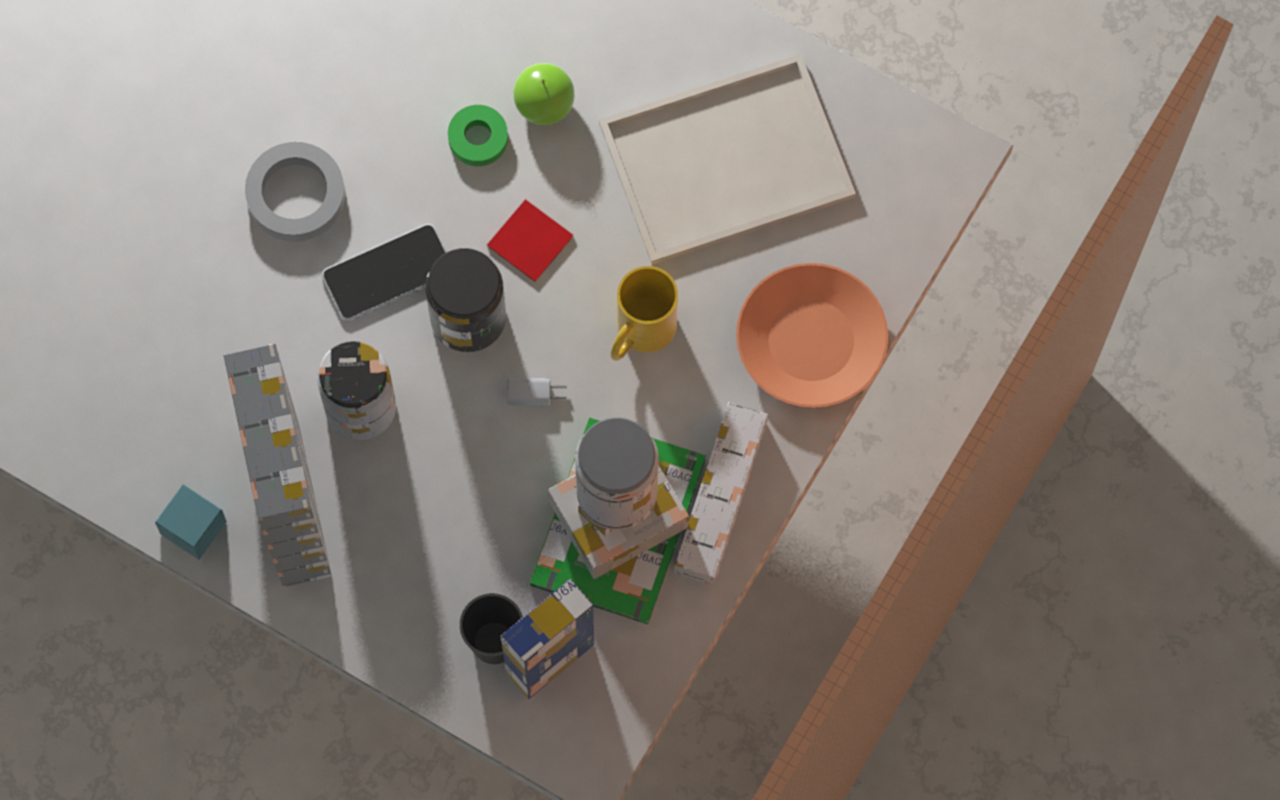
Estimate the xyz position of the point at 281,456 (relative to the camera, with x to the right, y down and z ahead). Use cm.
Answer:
(-37.6, 5.9, 383.3)

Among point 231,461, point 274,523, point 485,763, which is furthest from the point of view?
point 485,763

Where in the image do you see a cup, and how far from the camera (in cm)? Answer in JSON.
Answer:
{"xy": [488, 625], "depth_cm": 407.4}

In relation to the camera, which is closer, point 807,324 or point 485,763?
point 807,324

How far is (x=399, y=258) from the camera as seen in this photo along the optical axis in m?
4.197

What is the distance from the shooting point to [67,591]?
472.5cm

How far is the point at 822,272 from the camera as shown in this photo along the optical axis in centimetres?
418.2

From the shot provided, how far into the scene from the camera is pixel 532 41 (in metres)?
4.287

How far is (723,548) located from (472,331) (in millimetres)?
372

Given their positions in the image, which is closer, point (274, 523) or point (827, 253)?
point (274, 523)

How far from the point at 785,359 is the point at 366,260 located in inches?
19.48

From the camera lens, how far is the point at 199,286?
165.16 inches

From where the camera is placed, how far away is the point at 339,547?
161.57 inches

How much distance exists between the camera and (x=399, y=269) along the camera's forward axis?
419.3cm

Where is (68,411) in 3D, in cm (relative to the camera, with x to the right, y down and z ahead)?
(-65.0, 1.3, 415.0)

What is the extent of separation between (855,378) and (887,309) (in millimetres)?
97

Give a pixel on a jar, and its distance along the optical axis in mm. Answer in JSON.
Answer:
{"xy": [616, 473], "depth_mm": 3879}

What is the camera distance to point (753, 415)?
13.498ft

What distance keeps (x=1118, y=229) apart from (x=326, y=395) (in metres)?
0.907
